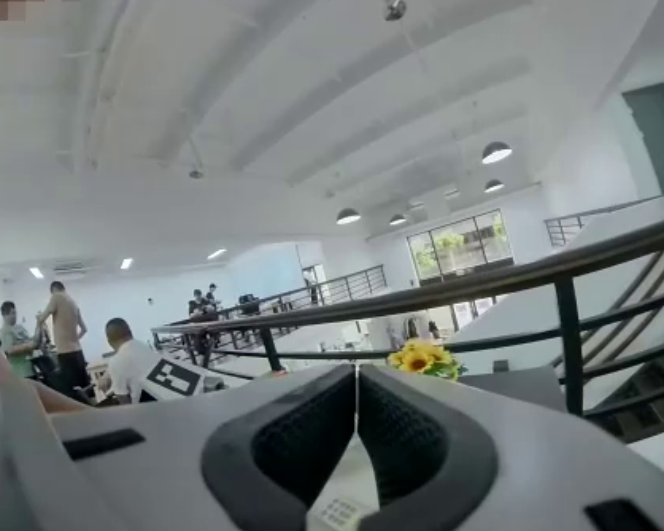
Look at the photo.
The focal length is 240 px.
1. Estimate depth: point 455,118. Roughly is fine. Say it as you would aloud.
four hundred forty-six centimetres
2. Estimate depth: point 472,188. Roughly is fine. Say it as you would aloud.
six hundred twenty-five centimetres
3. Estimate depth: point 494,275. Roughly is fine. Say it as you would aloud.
sixty-six centimetres
